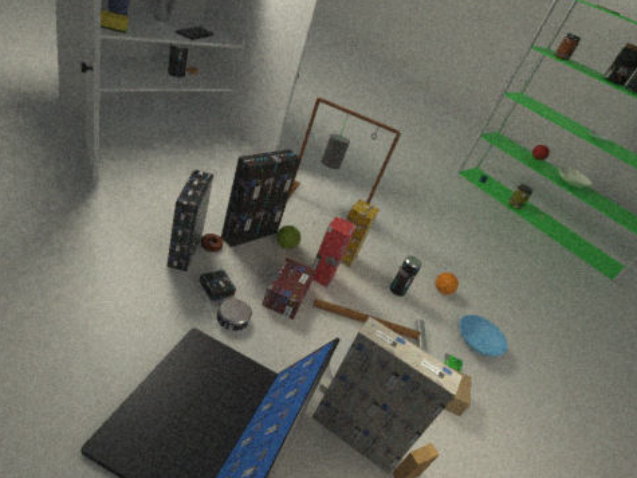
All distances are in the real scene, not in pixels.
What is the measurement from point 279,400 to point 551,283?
53.26 inches

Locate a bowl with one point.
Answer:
(483,336)

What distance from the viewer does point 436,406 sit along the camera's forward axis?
2.664 feet

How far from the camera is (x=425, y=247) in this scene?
5.609ft

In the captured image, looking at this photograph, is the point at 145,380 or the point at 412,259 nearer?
the point at 145,380

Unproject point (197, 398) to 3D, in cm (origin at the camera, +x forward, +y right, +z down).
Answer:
(94.5, -25.5, 33.6)

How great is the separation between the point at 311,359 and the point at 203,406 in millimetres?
246

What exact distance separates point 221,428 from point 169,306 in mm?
353

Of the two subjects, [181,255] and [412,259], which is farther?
[412,259]

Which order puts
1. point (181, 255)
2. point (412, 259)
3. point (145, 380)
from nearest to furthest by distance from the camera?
point (145, 380)
point (181, 255)
point (412, 259)

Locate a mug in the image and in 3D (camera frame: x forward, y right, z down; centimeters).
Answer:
(335,151), at (157.8, 6.1, -30.6)

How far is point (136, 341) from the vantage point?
1.02 meters

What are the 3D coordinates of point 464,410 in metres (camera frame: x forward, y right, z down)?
(1.115, 0.364, 0.427)

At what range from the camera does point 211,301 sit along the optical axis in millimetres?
1177

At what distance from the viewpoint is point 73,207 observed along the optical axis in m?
1.30

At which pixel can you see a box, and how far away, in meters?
(217, 285), 1.192 meters

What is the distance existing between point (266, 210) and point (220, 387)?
22.52 inches

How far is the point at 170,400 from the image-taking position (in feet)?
3.03

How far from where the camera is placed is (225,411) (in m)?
0.94

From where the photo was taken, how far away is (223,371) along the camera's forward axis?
101.2cm
